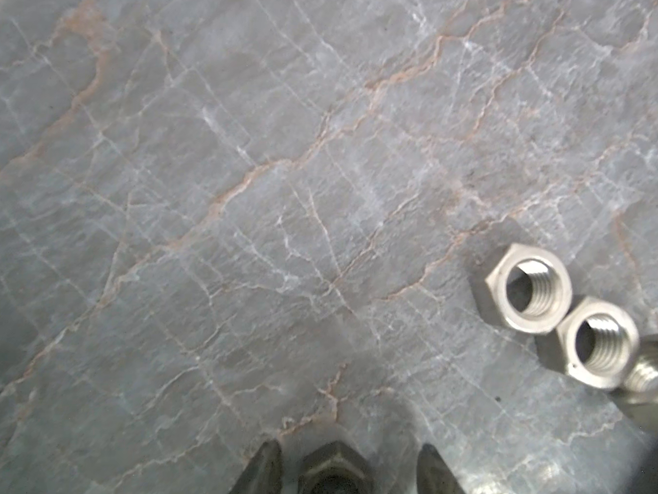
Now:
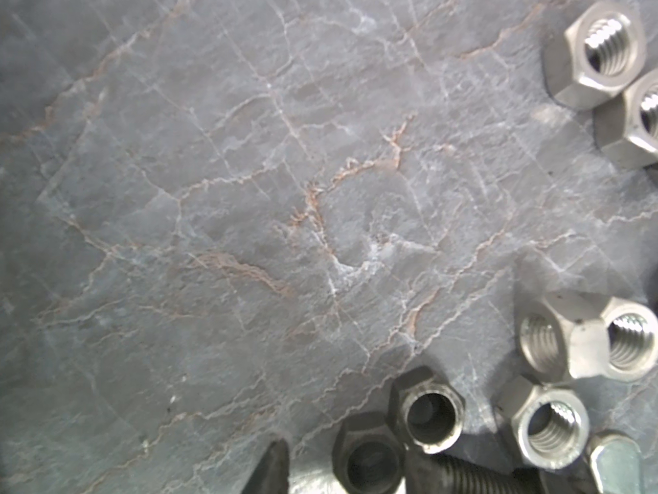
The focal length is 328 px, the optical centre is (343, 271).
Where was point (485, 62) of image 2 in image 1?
[414, 298]
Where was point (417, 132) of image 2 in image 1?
[352, 379]
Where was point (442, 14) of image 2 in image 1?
[365, 260]
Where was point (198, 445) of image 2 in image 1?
out of view
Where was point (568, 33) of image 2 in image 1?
[488, 280]
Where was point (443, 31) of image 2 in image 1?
[368, 275]
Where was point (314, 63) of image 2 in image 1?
[240, 327]
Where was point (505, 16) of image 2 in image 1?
[428, 251]
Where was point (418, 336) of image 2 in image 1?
out of view
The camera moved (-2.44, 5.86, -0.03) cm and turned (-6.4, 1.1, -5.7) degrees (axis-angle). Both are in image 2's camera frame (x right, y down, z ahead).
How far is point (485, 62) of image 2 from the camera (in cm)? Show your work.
Match in image 1: (414, 298)
Lens distortion: small, but non-square pixels can throw off triangulation
Depth by eye ≈ 10.0 cm
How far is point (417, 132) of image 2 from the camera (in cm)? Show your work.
Match in image 1: (352, 379)
Lens distortion: small, but non-square pixels can throw off triangulation
Depth by eye ≈ 10.0 cm
